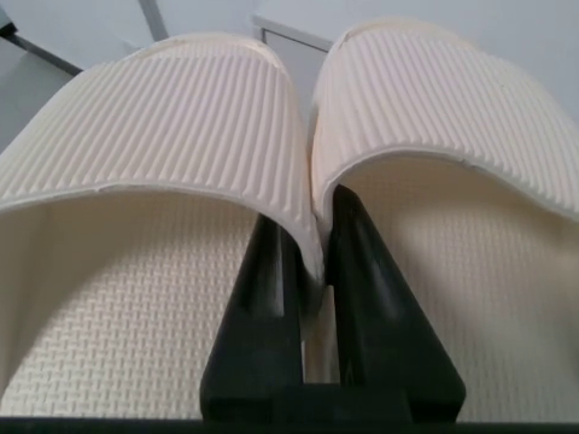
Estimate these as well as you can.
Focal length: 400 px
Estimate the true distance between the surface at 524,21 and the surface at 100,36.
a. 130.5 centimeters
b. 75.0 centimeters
a
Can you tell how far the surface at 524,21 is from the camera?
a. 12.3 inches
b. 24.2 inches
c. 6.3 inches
a
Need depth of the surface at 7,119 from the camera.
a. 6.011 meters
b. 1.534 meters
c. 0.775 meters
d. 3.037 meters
b
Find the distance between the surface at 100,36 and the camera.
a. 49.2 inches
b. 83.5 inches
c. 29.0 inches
a
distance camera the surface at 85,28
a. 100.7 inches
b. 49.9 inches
b
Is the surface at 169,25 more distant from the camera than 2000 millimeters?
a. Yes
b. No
b
